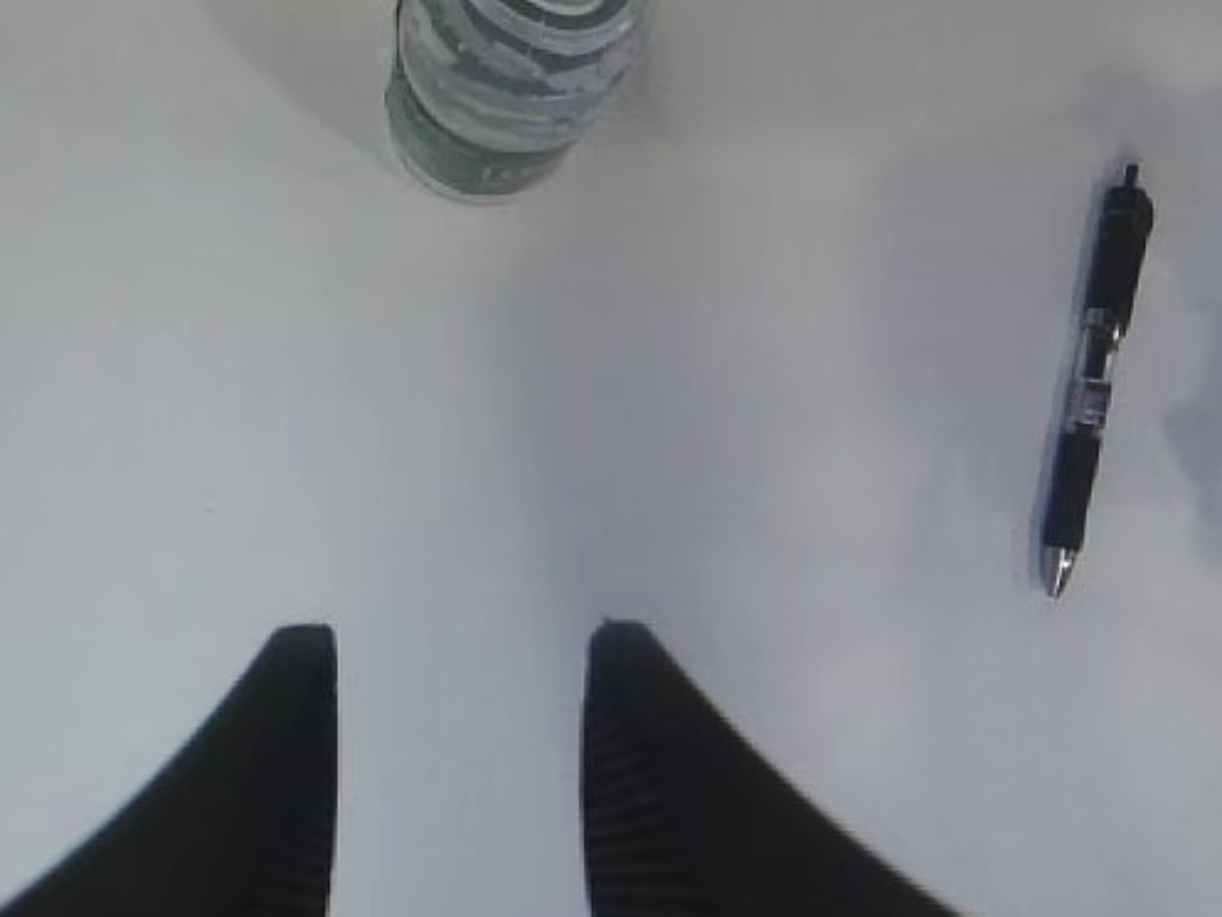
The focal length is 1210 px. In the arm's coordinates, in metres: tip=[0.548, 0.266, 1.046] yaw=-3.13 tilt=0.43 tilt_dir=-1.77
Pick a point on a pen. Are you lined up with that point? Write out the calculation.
Pen: pixel (1124, 210)
Where the gripper would land: (369, 546)
Error right in the image ≈ 0.252 m
Error up in the image ≈ 0.114 m
Image right, in the arm's axes = (cos(yaw), sin(yaw)) = (cos(-3.13), sin(-3.13)) = (-1.000, -0.012)
Image up, in the arm's axes = (-sin(yaw), cos(yaw)) = (0.012, -1.000)
Move = error right * image right + error up * image up = 0.252 * (-1.000, -0.012) + 0.114 * (0.012, -1.000) = (-0.251, -0.117) m
Target = tip + move = (0.548, 0.266) + (-0.251, -0.117) = (0.297, 0.149) m
Distance to move = sqrt((-0.251)^2 + (-0.117)^2) = 0.277 m
Lined up (within 0.02 m)? 0.277 >= 0.02, so no
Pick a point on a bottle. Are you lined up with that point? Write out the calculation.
Bottle: pixel (523, 3)
Where the gripper would land: (369, 546)
Error right in the image ≈ 0.026 m
Error up in the image ≈ 0.125 m
Image right, in the arm's axes = (cos(yaw), sin(yaw)) = (cos(-3.13), sin(-3.13)) = (-1.000, -0.012)
Image up, in the arm's axes = (-sin(yaw), cos(yaw)) = (0.012, -1.000)
Move = error right * image right + error up * image up = 0.026 * (-1.000, -0.012) + 0.125 * (0.012, -1.000) = (-0.024, -0.125) m
Target = tip + move = (0.548, 0.266) + (-0.024, -0.125) = (0.524, 0.141) m
Distance to move = sqrt((-0.024)^2 + (-0.125)^2) = 0.127 m
Lined up (within 0.02 m)? 0.127 >= 0.02, so no
